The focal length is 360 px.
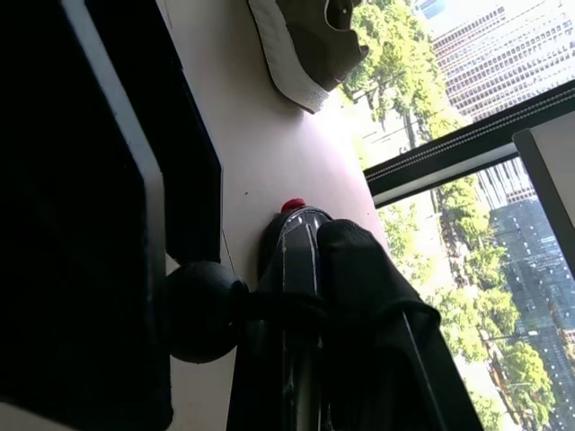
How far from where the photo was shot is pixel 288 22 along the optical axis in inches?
14.28

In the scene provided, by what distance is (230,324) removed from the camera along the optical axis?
0.067m

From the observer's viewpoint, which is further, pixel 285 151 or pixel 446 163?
pixel 446 163

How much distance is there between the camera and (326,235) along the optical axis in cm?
7.7

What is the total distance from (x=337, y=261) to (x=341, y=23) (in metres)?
0.380

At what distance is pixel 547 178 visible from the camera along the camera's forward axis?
74.7 centimetres

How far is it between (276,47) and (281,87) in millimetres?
42

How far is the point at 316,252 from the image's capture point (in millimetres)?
74

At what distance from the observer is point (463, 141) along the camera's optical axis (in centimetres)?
88.9

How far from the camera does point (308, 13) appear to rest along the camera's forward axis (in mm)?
359

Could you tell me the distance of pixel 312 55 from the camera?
362 millimetres

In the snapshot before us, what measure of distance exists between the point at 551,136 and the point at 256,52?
685mm

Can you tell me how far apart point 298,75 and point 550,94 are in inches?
29.98

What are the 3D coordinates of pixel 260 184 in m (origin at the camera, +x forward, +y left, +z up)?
(0.306, 0.019, 0.025)

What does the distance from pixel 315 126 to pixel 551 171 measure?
58.4 centimetres

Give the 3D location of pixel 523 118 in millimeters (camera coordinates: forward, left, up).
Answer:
(839, -570, 226)

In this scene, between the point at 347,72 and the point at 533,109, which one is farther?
the point at 533,109

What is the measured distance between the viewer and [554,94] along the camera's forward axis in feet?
2.655

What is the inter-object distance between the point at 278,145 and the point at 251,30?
0.142m

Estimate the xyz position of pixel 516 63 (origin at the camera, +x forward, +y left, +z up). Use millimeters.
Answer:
(850, -560, 363)

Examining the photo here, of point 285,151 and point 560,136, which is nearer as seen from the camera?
point 285,151
